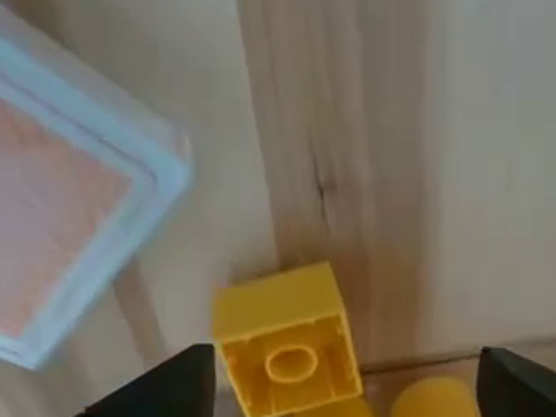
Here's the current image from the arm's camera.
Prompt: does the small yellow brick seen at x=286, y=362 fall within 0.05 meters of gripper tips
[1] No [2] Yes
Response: [2]

